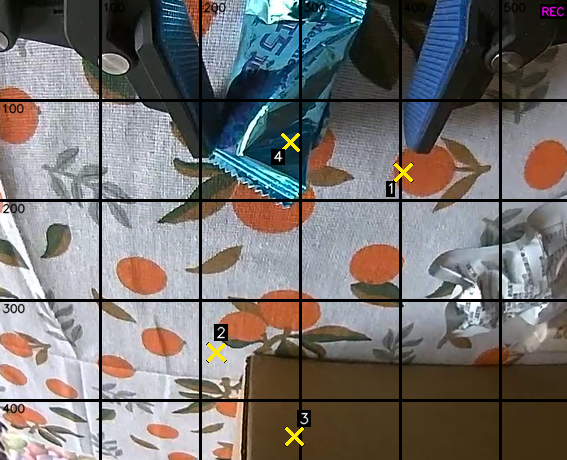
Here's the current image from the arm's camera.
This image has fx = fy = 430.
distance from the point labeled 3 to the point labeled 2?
roughly 5.5 cm
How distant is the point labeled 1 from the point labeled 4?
roughly 4.5 cm
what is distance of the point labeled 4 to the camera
roughly 11.1 cm
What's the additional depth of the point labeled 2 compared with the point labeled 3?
roughly 3.4 cm
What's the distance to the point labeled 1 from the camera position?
roughly 13.6 cm
